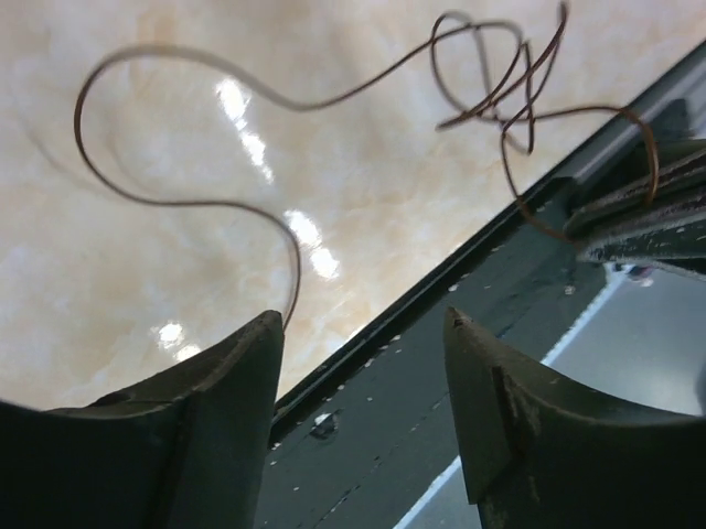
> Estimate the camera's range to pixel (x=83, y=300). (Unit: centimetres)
approx. 17.7 centimetres
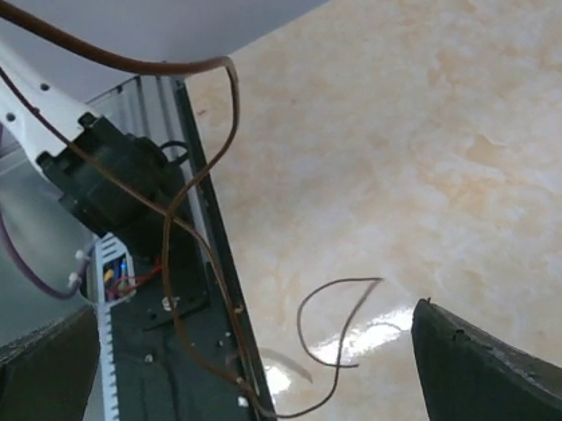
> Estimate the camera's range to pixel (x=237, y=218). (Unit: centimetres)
approx. 52.2 centimetres
